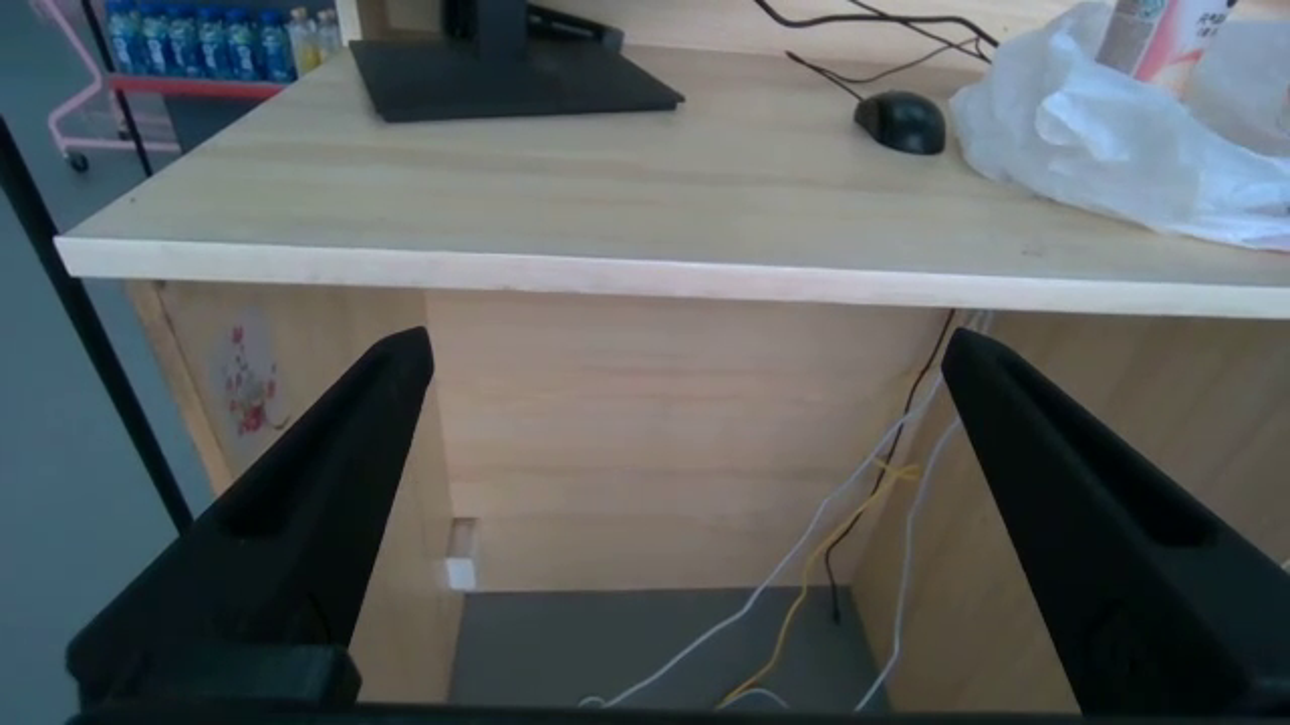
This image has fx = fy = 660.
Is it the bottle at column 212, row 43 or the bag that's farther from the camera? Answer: bottle
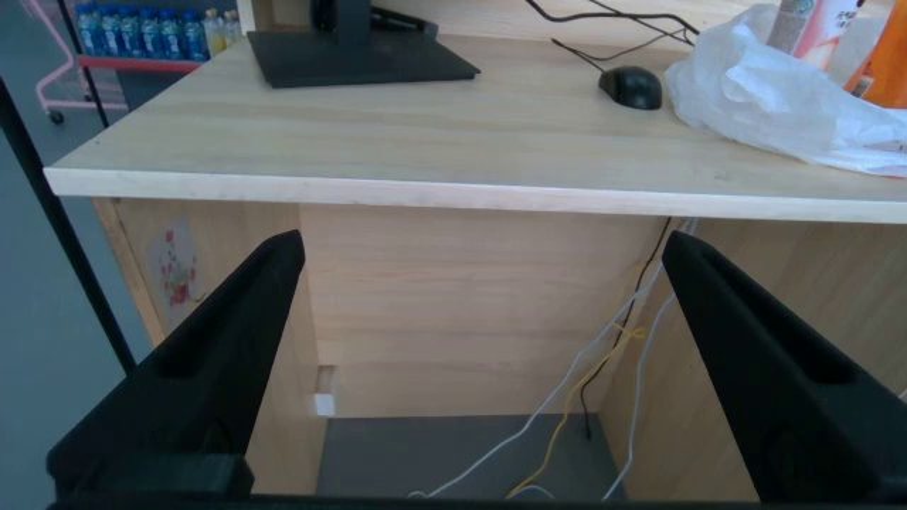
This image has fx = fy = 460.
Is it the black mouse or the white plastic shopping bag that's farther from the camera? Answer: black mouse
